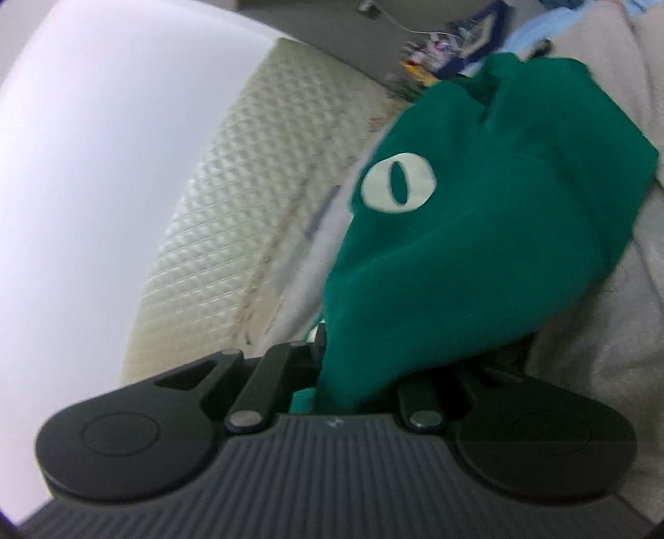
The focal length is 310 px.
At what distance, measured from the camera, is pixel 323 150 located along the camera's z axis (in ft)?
3.290

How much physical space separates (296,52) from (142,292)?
1.042 meters

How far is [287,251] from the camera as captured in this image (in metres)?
1.016

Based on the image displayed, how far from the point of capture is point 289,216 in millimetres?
1006

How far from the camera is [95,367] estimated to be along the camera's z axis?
0.964 m

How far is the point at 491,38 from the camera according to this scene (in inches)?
25.92

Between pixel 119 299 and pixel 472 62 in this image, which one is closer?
pixel 472 62

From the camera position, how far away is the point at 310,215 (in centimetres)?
102.0

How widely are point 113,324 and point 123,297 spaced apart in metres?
0.134

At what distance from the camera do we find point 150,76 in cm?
90.2

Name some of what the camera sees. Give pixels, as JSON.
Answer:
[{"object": "green fleece sweatshirt", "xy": [477, 249]}, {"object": "pale grey sheet", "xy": [598, 332]}]

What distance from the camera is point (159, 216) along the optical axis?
0.991 metres

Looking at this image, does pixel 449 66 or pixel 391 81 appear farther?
pixel 391 81

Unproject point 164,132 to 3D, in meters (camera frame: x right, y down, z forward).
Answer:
(-0.643, -0.480, 0.956)

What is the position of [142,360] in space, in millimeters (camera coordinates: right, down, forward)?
(-734, 389, 952)

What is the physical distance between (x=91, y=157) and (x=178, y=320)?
75.1cm

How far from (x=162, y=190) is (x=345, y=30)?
971 millimetres
